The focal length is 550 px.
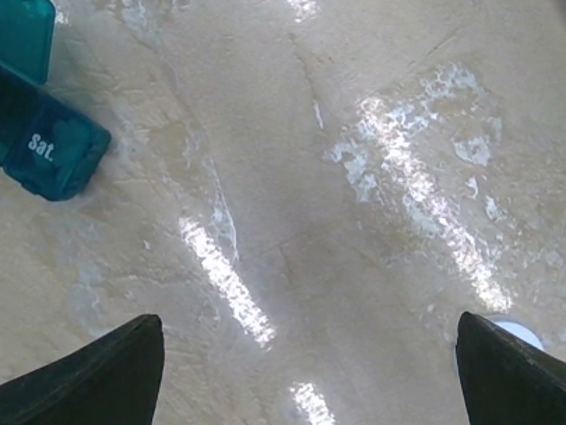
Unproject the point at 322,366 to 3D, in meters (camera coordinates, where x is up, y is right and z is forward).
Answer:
(-0.074, 0.019, 0.258)

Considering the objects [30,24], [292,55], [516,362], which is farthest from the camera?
[292,55]

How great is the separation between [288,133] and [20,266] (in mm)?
147

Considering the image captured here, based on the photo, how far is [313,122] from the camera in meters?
0.26

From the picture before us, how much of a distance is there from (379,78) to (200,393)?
0.17 m

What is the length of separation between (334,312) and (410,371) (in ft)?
0.15

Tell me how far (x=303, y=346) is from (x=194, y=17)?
0.16 metres

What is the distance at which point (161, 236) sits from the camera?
266 millimetres

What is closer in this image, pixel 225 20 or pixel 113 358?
pixel 113 358

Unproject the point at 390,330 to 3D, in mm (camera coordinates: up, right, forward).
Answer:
(-56, 51, 253)

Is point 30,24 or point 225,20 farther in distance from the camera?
point 225,20

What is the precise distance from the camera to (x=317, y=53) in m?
0.25

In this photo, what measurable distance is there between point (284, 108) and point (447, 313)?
0.12 meters

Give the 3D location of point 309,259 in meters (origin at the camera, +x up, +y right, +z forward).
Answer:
(-0.022, 0.013, 0.257)

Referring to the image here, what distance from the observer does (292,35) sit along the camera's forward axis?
25.5cm

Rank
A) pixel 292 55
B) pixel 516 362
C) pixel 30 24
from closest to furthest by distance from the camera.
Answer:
pixel 516 362, pixel 30 24, pixel 292 55

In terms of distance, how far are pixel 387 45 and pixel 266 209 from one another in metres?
0.09

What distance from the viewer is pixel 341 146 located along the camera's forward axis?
254mm

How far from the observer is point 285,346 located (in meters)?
0.26

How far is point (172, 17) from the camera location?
26.1cm

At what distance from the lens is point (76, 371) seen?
10.1 cm

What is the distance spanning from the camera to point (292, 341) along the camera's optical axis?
25.9 cm

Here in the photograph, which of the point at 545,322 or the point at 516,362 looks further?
the point at 545,322
